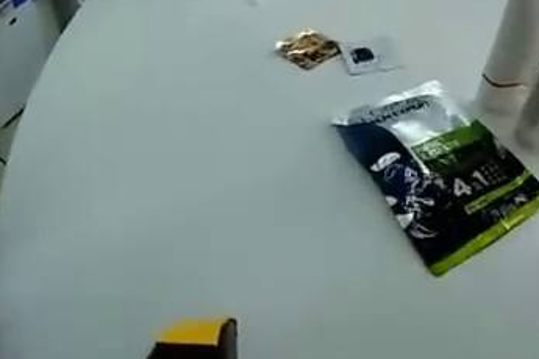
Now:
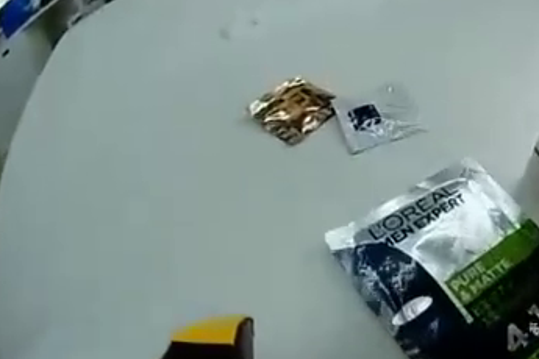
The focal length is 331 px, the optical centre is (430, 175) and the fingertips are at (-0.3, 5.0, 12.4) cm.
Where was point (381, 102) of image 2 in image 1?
[374, 47]
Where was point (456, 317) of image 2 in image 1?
[417, 169]
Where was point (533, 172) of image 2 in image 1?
[482, 93]
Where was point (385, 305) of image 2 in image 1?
[366, 157]
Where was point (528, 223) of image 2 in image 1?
[476, 123]
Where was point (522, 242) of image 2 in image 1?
[470, 132]
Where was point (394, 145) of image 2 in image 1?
[383, 74]
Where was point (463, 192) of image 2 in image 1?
[428, 100]
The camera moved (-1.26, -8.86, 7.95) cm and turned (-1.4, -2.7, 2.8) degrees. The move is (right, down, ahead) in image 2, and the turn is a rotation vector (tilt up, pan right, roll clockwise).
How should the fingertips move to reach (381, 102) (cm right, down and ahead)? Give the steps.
Match in image 1: (374, 47)
Lens distortion: too large to triangulate
Depth ≈ 27.2 cm
Right of the camera = (x − centre x) × depth / focal length = (381 − 430) × 27.2 / 331 = -4.0 cm
Down from the camera = (y − centre y) × depth / focal length = (102 − 175) × 27.2 / 331 = -6.0 cm
Offset = (right, down, depth) − fingertips = (-4.0, -6.0, 27.2) − (-0.3, 5.0, 12.4) = (-3.7, -11.0, 14.8) cm
Between the fingers? no
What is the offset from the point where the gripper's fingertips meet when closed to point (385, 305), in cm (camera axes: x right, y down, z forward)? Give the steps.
Match in image 1: (366, 157)
Lens distortion: small
With the camera's turn undone = (366, 157) rotated by (1.4, 2.7, -2.8) degrees = (381, 152)
Shift in y = 152 − 305 = -153 px
Pixels from centre = 152 − 175 = -23 px
Depth = (focal length × move down − pixels from centre × move ahead) / shift = (331 × (-8.86) − (-23) × 7.95) / (-153) = (-2932.66 − (-182.85)) / (-153) = -2749.81 / (-153) = 18.0 cm
Right of the camera ≈ -2.6 cm
Down from the camera ≈ 7.5 cm
Offset = (right, down, depth) − fingertips = (-2.6, 7.5, 18.0) − (-0.3, 5.0, 12.4) = (-2.3, 2.5, 5.6) cm
Between the fingers? no
